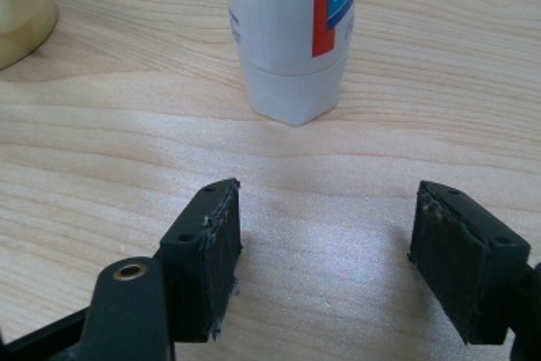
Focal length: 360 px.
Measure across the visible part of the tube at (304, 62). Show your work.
Real size ≈ 3.3 cm
Edges: (241, 62), (344, 62)
Apparent size = 344 - 241 = 103 px
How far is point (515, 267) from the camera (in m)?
0.065
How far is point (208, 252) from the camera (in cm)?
6.8
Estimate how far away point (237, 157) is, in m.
0.125
